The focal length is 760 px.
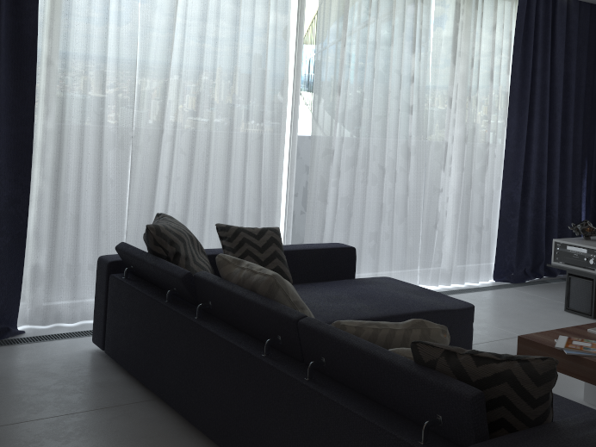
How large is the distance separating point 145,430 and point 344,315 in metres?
1.16

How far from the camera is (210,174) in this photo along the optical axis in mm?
5047

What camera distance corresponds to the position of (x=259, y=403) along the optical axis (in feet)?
9.14

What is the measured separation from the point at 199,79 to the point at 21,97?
3.61 feet

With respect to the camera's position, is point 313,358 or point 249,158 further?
point 249,158

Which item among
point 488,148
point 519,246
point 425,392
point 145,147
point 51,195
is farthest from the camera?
point 519,246

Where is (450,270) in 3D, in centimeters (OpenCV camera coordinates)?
(125, 38, 627)

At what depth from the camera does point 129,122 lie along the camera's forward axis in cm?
466

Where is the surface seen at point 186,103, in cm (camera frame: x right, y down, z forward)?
(-72, -77, 488)

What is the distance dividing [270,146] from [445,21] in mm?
1903

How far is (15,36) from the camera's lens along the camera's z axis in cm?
418

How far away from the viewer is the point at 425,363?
2.23 meters

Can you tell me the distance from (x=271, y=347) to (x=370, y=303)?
137 cm

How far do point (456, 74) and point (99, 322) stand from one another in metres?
3.45

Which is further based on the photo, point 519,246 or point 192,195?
point 519,246

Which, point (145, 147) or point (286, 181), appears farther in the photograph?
point (286, 181)

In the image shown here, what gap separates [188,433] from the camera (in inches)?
127

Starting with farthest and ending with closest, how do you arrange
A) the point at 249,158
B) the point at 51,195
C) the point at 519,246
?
the point at 519,246 > the point at 249,158 > the point at 51,195

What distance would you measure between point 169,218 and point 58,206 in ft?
2.70

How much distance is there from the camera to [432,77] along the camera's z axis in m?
5.91

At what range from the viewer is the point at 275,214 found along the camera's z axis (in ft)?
17.5

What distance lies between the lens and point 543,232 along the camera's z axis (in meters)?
6.79

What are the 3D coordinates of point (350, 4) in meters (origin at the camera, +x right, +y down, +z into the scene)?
(0.38, -1.59, 5.38)
